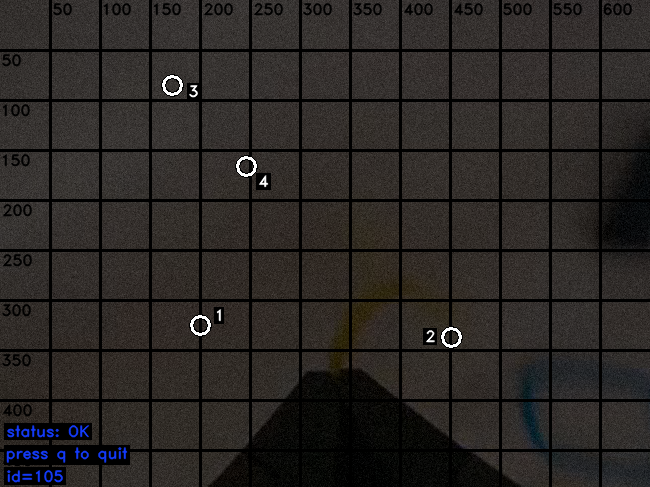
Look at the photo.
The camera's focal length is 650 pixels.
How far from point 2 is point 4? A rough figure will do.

11 cm

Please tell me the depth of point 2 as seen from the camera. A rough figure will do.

27 cm

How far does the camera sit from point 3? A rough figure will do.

25 cm

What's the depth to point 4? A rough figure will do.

25 cm

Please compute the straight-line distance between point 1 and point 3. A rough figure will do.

9 cm

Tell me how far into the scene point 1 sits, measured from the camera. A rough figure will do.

26 cm

